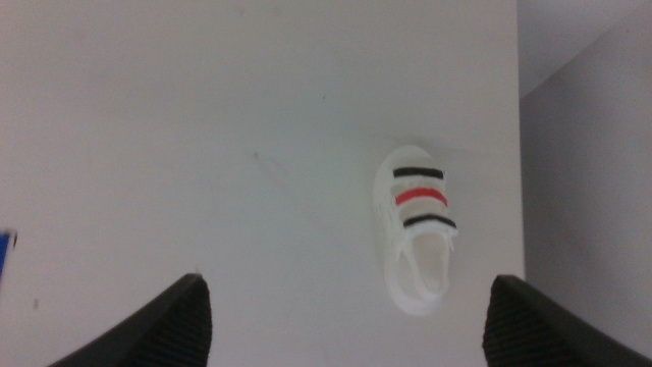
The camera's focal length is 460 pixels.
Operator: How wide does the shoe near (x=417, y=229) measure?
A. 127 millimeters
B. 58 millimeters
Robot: B
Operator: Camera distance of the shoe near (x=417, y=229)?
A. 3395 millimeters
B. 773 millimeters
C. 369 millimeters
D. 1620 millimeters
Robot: C
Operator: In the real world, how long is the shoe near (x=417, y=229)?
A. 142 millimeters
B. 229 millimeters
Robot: A
